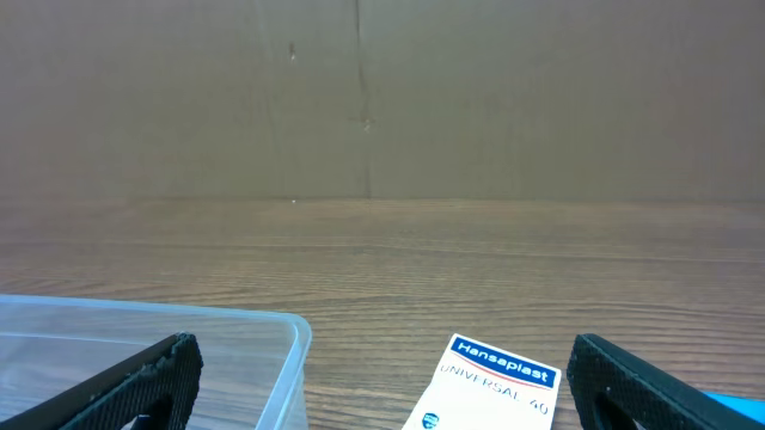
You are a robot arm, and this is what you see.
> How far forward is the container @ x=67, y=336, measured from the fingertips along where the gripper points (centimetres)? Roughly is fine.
14 centimetres
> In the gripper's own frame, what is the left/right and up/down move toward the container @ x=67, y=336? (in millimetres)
225 millimetres to the left / 124 millimetres down
